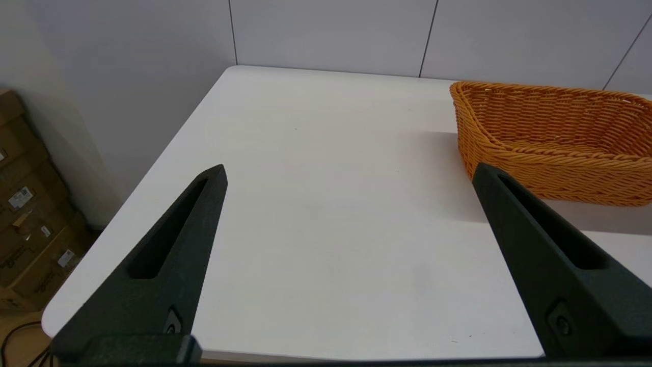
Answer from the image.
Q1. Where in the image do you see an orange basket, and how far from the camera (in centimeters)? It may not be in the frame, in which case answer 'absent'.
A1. <551, 173>, 38.5cm

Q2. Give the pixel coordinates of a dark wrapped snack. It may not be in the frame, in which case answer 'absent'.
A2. absent

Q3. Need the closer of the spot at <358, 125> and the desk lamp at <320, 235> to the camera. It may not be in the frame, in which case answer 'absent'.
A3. absent

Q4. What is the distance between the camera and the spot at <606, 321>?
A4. Roughly 6.5cm.

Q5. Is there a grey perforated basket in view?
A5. No.

